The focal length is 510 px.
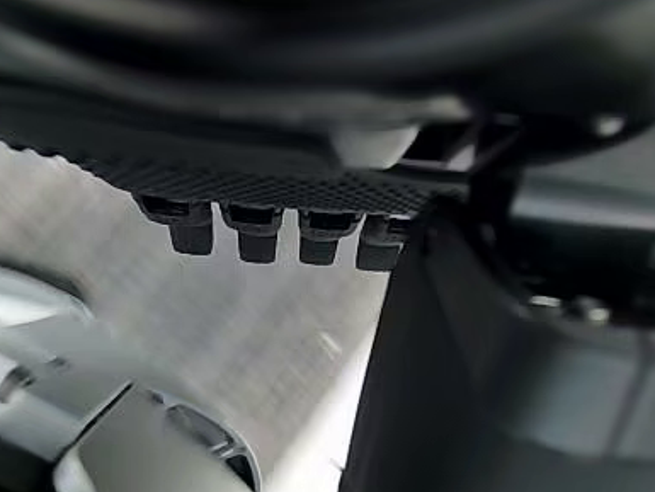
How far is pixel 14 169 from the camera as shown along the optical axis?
571 millimetres

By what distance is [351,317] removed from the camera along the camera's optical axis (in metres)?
0.69

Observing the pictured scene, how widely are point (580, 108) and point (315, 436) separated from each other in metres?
0.66

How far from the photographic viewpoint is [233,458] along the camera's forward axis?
0.429 ft

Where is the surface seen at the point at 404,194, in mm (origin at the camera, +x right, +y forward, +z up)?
(12, 82, 8)

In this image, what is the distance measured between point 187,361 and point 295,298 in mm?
158

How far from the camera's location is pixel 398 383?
0.06 metres

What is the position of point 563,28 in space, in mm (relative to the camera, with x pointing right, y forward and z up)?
(21, 49, 19)

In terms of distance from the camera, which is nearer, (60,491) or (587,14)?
(587,14)

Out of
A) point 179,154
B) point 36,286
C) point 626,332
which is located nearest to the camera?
point 626,332

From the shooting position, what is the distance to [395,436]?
0.06 meters

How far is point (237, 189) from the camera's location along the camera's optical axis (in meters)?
0.09

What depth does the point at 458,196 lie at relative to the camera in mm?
75

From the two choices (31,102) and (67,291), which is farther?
(67,291)

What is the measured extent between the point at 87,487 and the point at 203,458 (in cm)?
2.8

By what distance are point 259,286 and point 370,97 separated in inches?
23.79

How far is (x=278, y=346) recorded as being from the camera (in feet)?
2.14

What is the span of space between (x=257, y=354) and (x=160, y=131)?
60.4 centimetres

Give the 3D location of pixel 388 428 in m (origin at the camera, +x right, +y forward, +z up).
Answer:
(0.008, 0.064, -0.023)

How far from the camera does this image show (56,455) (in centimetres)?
7.6

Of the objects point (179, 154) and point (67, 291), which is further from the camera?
point (67, 291)

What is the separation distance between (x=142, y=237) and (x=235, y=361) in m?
0.19

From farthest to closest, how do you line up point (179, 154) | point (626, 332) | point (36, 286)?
point (36, 286), point (179, 154), point (626, 332)
